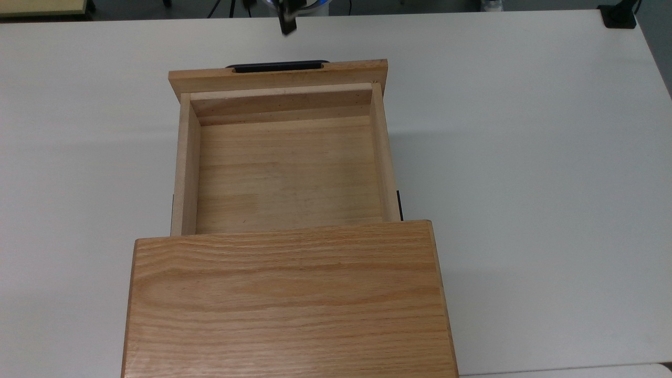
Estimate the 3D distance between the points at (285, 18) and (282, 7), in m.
0.017
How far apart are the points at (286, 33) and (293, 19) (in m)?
0.023
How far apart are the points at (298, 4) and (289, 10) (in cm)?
1.5
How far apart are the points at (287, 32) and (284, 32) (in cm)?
0.5
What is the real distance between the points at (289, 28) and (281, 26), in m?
0.010
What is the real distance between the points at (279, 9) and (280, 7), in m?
0.006
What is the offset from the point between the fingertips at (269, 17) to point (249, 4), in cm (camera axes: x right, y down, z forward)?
-3.1, -2.3, 1.2
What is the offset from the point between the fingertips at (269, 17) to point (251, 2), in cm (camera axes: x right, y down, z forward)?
-2.8, -2.6, 1.3
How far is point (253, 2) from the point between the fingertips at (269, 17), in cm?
4.1
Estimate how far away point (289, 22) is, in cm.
61.0
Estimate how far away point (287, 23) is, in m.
0.609
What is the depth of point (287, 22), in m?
0.606
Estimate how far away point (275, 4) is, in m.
0.588
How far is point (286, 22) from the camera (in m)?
0.608
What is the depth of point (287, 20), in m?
0.605
